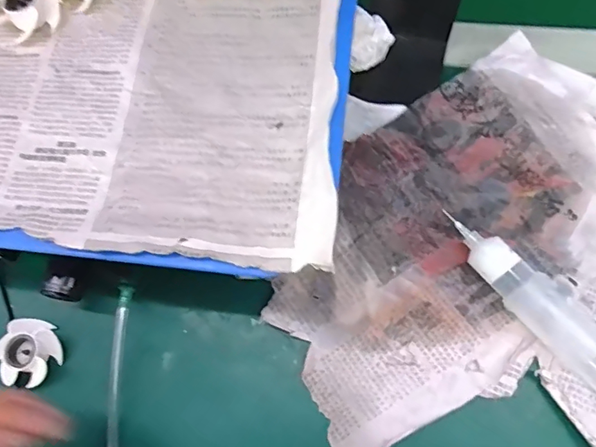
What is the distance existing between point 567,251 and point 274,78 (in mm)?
222

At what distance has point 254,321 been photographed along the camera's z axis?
0.33 m

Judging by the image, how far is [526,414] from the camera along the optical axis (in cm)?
30.0

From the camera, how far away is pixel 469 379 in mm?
304

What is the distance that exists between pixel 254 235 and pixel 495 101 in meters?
0.21

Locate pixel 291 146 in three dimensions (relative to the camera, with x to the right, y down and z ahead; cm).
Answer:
(-0.5, -4.3, 27.1)

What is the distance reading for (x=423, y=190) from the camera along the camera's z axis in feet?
1.13

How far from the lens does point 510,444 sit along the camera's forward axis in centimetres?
29.5

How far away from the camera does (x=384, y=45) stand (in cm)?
36.8

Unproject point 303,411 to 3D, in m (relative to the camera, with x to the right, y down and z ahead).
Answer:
(0.003, 0.120, 0.305)

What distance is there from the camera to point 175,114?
0.929 ft

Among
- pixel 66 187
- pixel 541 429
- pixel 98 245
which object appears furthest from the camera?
pixel 541 429

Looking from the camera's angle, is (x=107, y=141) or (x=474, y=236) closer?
(x=107, y=141)

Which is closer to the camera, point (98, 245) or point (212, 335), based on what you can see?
point (98, 245)

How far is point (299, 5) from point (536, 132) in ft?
0.61

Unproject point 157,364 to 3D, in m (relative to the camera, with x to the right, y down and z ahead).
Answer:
(-0.097, 0.096, 0.318)

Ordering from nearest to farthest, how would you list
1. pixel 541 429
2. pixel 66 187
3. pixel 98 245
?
1. pixel 98 245
2. pixel 66 187
3. pixel 541 429

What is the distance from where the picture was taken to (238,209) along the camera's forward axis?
10.06 inches

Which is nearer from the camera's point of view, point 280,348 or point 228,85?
point 228,85

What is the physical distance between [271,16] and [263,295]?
182mm

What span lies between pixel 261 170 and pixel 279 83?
58mm

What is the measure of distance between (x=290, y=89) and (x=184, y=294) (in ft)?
0.50

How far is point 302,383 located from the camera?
0.31m
